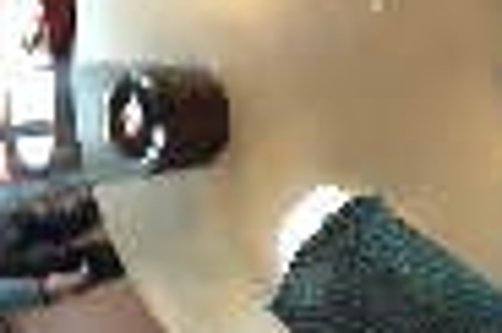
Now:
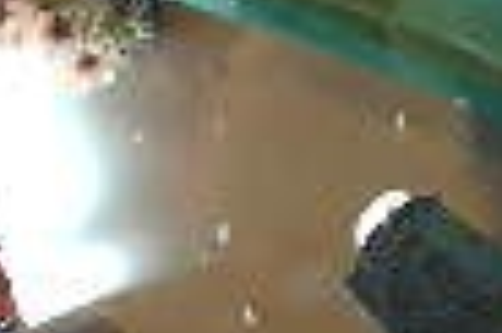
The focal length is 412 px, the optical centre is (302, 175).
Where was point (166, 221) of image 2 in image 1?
out of view
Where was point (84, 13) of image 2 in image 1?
out of view
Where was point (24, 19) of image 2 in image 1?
out of view
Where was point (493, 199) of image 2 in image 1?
out of view
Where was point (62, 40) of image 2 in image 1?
out of view
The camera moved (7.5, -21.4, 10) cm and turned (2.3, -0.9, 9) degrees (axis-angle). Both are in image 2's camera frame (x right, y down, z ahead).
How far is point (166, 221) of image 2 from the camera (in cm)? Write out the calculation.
Match in image 1: out of view, so can't triangulate
Depth ≈ 25.6 cm
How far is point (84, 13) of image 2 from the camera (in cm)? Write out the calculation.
Match in image 1: out of view, so can't triangulate
Depth ≈ 19.3 cm
